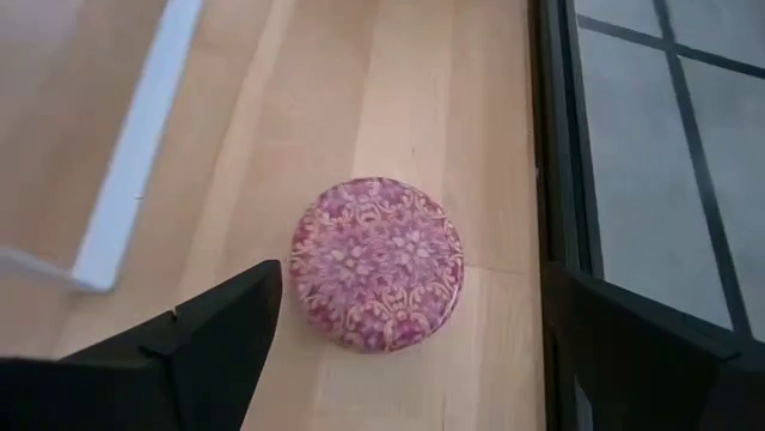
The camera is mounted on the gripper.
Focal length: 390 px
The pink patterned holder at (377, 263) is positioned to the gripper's left.
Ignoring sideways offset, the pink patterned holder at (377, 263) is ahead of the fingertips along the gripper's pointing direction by 0.026 m.
